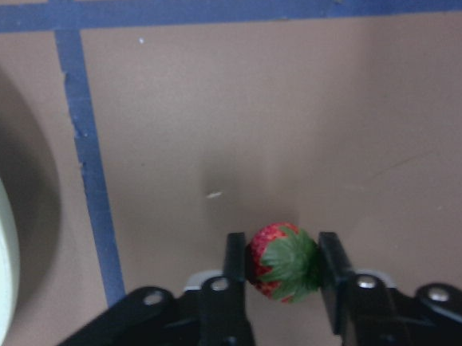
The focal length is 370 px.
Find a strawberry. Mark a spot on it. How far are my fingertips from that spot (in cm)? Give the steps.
Where the fingertips would meet: pixel (282, 256), depth ≈ 15.9 cm
Strawberry: pixel (283, 261), depth ≈ 14.2 cm
Forward = object depth - fingertip depth = 14.2 - 15.9 = -1.7 cm
Right of the fingertips ≈ -0.1 cm
Down from the fingertips ≈ -0.2 cm
Straight-line distance = sqrt(forward^2 + right^2 + down^2) = sqrt((-1.7)^2 + (-0.1)^2 + (-0.2)^2) = 1.7 cm
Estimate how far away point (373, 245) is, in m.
0.17
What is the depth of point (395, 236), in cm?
16.3
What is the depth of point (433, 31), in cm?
13.5
